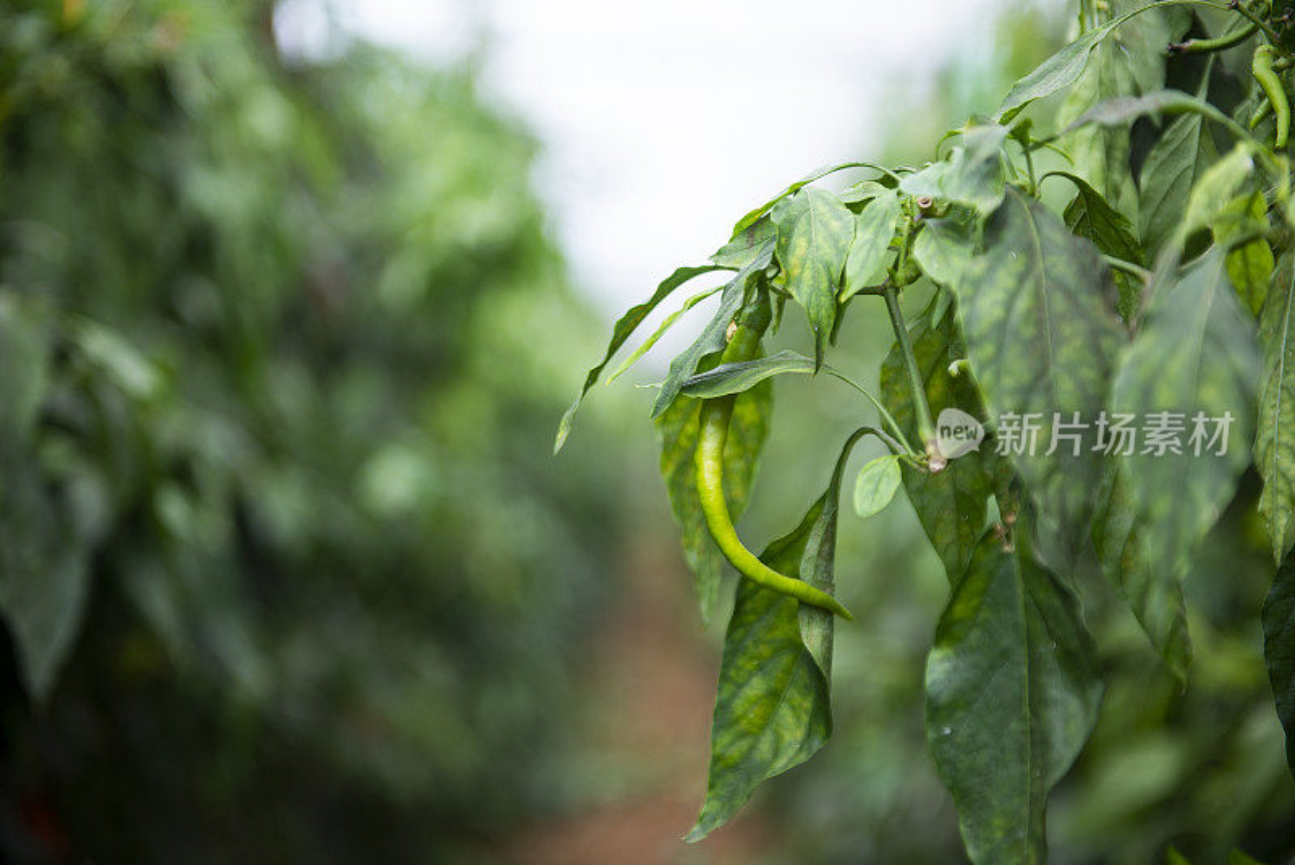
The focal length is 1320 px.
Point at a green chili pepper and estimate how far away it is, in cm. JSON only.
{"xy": [714, 473], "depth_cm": 46.4}
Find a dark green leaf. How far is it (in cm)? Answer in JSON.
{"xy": [1043, 355], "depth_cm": 38.7}
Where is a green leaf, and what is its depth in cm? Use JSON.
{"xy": [774, 669], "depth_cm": 46.5}
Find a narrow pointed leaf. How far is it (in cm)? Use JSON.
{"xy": [624, 336], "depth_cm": 48.3}
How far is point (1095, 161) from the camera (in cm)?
51.4
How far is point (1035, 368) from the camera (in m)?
0.386
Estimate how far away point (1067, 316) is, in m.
0.393
